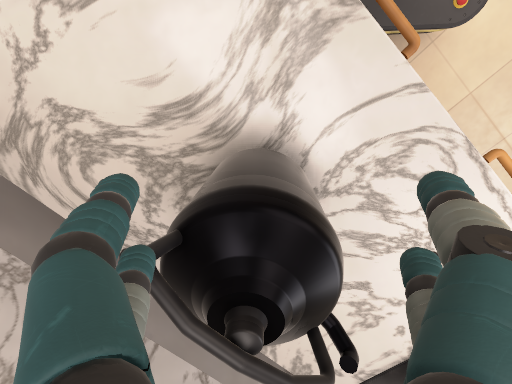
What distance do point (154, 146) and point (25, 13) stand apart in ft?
0.857

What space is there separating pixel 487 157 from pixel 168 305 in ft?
2.318

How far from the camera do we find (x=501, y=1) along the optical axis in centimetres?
111.6

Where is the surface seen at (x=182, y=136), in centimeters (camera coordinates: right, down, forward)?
(-12.7, -9.6, 48.8)

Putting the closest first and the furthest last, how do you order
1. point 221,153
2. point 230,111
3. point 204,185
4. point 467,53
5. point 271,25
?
point 204,185
point 271,25
point 230,111
point 221,153
point 467,53

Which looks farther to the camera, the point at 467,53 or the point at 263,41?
the point at 467,53

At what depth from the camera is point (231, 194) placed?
28.8 cm

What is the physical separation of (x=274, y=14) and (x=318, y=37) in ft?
0.235

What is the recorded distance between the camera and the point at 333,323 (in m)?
0.366

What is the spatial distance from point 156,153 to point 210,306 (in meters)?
0.326

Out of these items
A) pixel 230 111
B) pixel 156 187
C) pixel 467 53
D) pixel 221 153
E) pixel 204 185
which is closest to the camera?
pixel 204 185

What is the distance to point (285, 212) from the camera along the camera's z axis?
275 mm

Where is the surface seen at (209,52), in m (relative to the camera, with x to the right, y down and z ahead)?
(-0.071, -0.213, 0.430)

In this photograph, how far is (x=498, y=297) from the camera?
0.167 feet

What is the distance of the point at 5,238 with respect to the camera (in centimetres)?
77.7

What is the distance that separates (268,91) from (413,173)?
0.289 meters

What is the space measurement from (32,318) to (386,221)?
0.565m

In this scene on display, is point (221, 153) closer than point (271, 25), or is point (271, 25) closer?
point (271, 25)

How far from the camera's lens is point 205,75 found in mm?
444

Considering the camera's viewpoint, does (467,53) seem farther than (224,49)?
Yes

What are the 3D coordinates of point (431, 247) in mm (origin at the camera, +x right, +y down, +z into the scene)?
(346, 109, 555)

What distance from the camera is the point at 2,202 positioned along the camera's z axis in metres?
0.837

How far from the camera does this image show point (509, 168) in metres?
0.614
